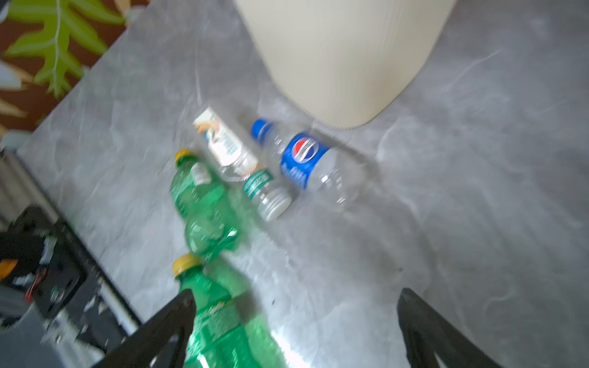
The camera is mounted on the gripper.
quick one: x, y, z of the green label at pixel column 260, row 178 from the camera in cm? axes x right, y up, z backward. (-3.9, 0.5, -24.4)
The green bottle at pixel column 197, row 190's position minus the fingertip position, in camera axes x right, y up, z backward, units of cm: what is it? (-11.1, 4.2, -14.6)
